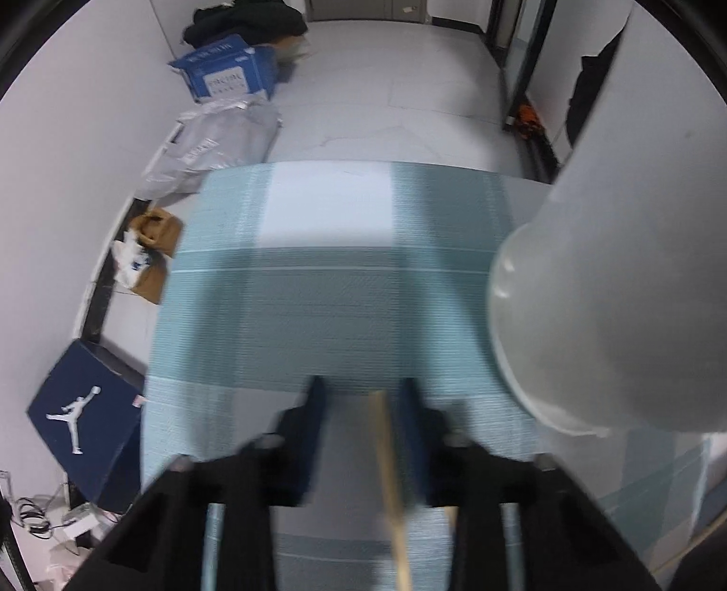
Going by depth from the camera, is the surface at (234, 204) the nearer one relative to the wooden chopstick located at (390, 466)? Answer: no
